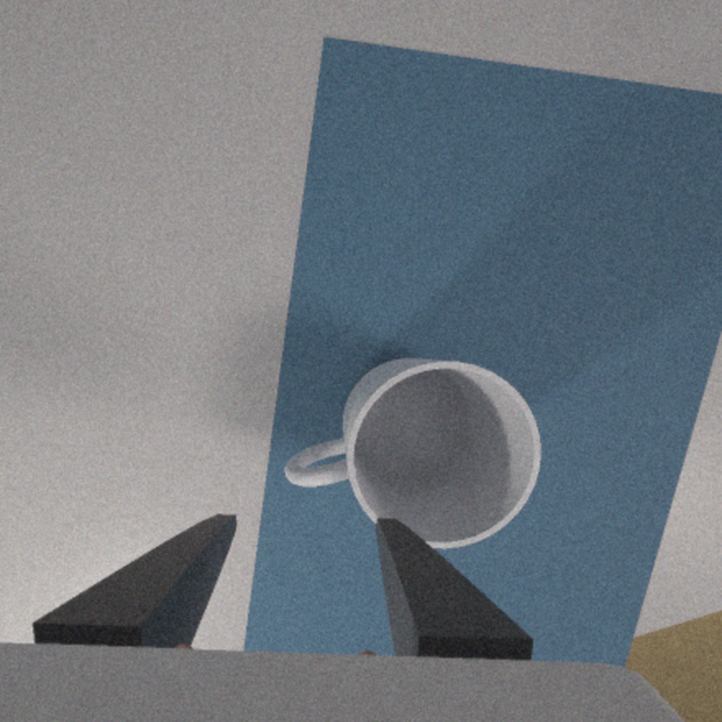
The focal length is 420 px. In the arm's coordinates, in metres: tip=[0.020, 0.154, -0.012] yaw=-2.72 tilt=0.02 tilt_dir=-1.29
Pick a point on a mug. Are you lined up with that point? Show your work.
Mug: at (432, 450)
Where the gripper would land: (312, 482)
Gap right in the picture ~ 0.079 m
Gap up in the picture ~ 0.000 m
Picture right, in the arm's axes = (cos(yaw), sin(yaw)) = (cos(-2.72), sin(-2.72)) = (-0.912, -0.409)
Picture up, in the arm's axes = (-sin(yaw), cos(yaw)) = (0.409, -0.912)
Move = gap right * picture right + gap up * picture up = 0.079 * (-0.912, -0.409) + 0.000 * (0.409, -0.912) = (-0.072, -0.032) m
Goal = tip + move = (0.020, 0.154) + (-0.072, -0.032) = (-0.052, 0.122) m
Length of the move = sqrt((-0.072)**2 + (-0.032)**2) = 0.079 m
Lined up (within 0.02 m)? 0.079 >= 0.02, so no
